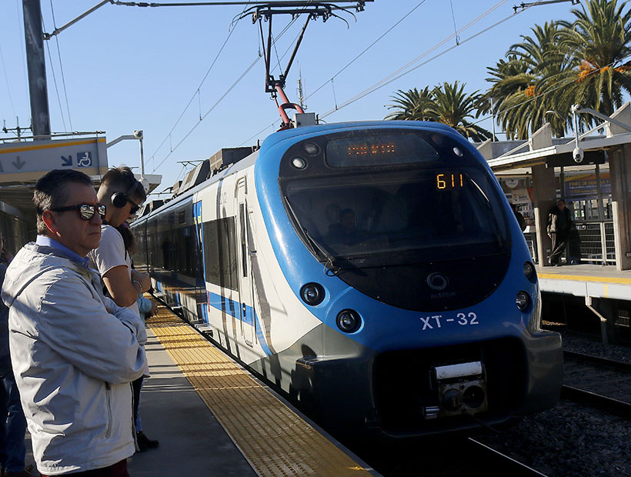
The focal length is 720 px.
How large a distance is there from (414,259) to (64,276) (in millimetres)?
3810

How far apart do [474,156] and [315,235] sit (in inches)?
70.6

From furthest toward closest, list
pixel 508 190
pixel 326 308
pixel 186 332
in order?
pixel 508 190, pixel 186 332, pixel 326 308

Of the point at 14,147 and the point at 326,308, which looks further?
the point at 14,147

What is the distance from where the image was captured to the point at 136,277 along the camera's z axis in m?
4.36

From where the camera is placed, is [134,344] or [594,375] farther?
[594,375]

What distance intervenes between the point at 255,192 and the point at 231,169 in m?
1.92

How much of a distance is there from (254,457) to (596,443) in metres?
3.81

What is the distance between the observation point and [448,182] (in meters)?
6.52

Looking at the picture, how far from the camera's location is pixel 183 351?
9305 mm

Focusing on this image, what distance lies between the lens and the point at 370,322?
18.0 ft

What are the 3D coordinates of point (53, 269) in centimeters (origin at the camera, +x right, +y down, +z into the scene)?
(-91, 11, 250)

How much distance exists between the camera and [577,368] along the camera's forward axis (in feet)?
34.0

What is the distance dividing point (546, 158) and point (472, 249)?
9.99 metres

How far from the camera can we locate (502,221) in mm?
6375

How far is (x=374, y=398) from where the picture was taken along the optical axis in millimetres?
5410

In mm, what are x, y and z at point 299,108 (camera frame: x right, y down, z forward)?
(-257, -2129, 11820)

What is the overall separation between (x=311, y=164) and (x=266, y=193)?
1.57 feet

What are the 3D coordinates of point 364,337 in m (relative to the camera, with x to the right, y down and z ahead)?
(0.37, 0.74, 5.44)

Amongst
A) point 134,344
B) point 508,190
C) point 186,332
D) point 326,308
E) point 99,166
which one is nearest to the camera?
point 134,344

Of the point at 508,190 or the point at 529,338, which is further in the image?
the point at 508,190

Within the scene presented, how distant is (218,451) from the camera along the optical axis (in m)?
4.84

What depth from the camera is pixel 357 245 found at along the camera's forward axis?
6.04 meters
